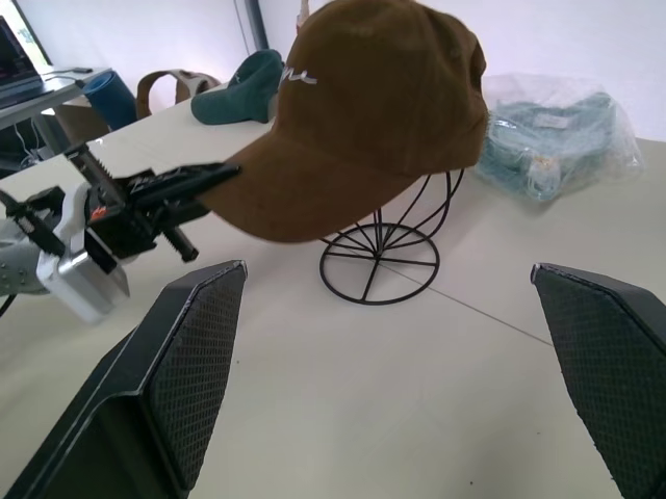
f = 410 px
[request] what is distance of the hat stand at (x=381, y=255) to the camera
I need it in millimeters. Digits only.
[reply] 437
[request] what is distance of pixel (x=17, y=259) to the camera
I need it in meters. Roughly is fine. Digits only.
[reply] 0.27
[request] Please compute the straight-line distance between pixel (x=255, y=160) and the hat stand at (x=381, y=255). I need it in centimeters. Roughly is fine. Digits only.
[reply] 20
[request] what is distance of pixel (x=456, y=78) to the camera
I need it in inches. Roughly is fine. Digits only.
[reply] 11
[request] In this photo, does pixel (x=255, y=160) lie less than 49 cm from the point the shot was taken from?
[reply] yes
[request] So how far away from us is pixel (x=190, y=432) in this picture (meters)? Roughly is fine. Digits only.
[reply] 0.07
